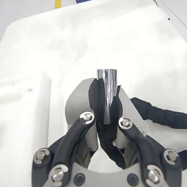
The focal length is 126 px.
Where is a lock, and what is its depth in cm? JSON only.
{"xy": [107, 93], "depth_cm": 11.2}
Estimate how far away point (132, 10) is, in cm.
44.2
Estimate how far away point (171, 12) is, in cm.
135.2
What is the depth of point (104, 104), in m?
0.112
